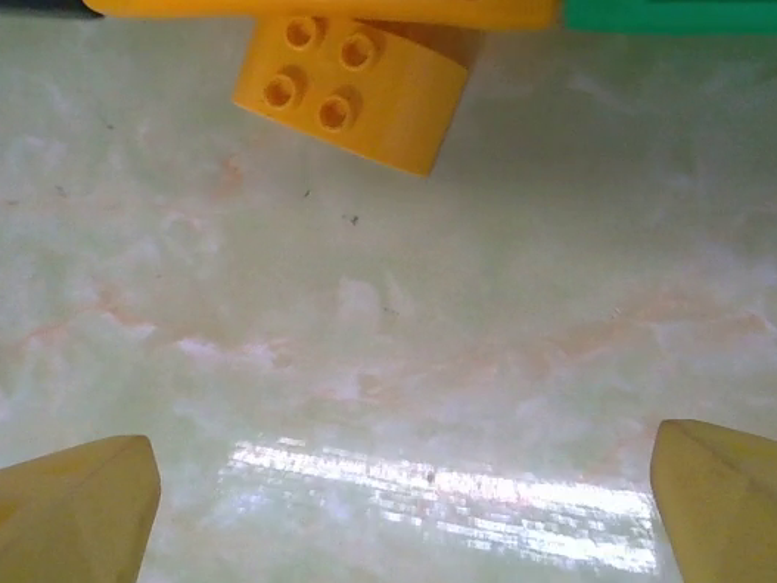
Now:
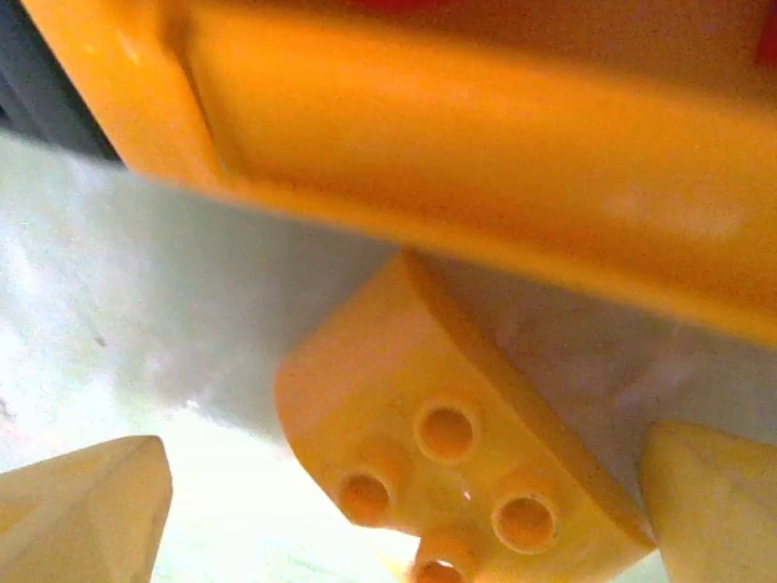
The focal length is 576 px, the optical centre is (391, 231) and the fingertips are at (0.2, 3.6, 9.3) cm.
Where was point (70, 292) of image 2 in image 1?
[87, 103]
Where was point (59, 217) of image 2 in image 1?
[73, 58]
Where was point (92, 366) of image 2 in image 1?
[107, 144]
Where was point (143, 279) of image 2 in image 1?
[127, 78]
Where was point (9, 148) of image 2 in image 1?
[41, 26]
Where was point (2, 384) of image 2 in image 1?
[57, 176]
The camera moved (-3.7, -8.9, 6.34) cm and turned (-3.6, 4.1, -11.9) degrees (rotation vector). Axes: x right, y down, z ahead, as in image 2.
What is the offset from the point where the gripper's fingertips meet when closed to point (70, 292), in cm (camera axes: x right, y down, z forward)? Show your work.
Match in image 1: (87, 103)
Lens distortion: small
With the camera's turn undone = (87, 103) rotated by (3.6, -4.1, 11.9) degrees = (65, -10)
Disparity in y = -10 - 292 = -302 px
Pixels from centre = -10 - 231 = -241 px
Depth = (focal length * move down - pixels from centre * move ahead) / disparity = (576 * (-8.9) - (-241) * 6.34) / (-302) = (-5126.4 - (-1527.94)) / (-302) = -3598.46 / (-302) = 11.9 cm
Right of the camera = (x - centre x) * depth / focal length = (70 - 391) * 11.9 / 576 = -6.6 cm
Down from the camera = (y - centre y) * depth / focal length = (292 - 231) * 11.9 / 576 = 1.3 cm
Offset = (right, down, depth) - fingertips = (-6.6, 1.3, 11.9) - (0.2, 3.6, 9.3) = (-6.8, -2.3, 2.6) cm
Is that point where the fingertips would close? no
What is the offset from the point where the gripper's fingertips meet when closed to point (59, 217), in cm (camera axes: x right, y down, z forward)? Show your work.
Match in image 1: (73, 58)
Lens distortion: small
With the camera's turn undone = (73, 58) rotated by (3.6, -4.1, 11.9) degrees = (58, -61)
Disparity in y = -61 - 217 = -278 px
Pixels from centre = -61 - 231 = -292 px
Depth = (focal length * move down - pixels from centre * move ahead) / disparity = (576 * (-8.9) - (-292) * 6.34) / (-278) = (-5126.4 - (-1851.28)) / (-278) = -3275.12 / (-278) = 11.8 cm
Right of the camera = (x - centre x) * depth / focal length = (59 - 391) * 11.8 / 576 = -6.8 cm
Down from the camera = (y - centre y) * depth / focal length = (217 - 231) * 11.8 / 576 = -0.3 cm
Offset = (right, down, depth) - fingertips = (-6.8, -0.3, 11.8) - (0.2, 3.6, 9.3) = (-7.0, -3.9, 2.5) cm
Is that point where the fingertips would close? no
